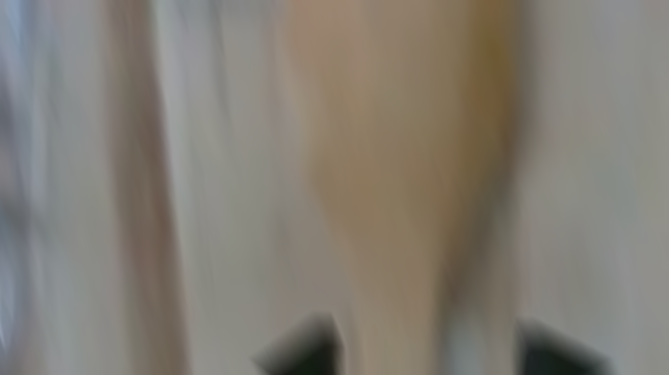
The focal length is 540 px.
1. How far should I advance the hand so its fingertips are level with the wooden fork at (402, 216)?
4 centimetres along the approach axis.
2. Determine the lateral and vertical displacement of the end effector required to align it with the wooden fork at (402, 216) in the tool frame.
Move 0 centimetres to the left and 2 centimetres up.
